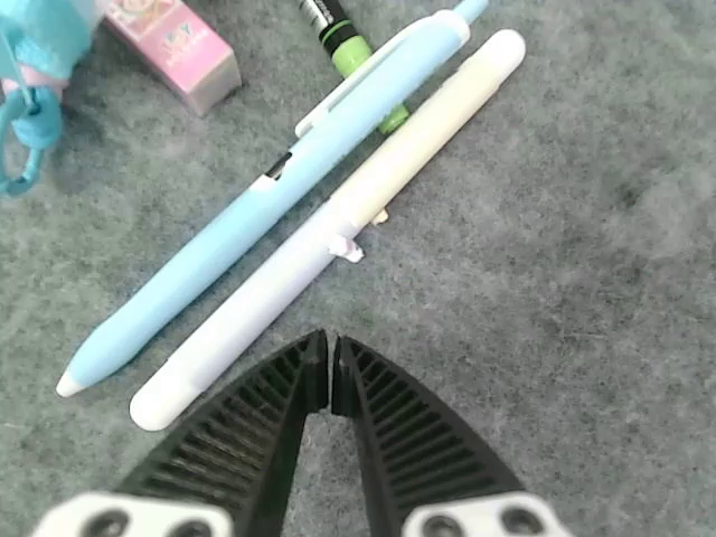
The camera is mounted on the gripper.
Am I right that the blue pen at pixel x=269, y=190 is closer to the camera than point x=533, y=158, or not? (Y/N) Y
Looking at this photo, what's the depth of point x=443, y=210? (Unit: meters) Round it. 0.14 m
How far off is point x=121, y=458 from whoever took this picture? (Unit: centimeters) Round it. 13 cm
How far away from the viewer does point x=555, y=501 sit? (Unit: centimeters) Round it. 14 cm
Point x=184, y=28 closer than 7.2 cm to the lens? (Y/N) N
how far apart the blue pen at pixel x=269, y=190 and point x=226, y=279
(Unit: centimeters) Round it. 3 cm
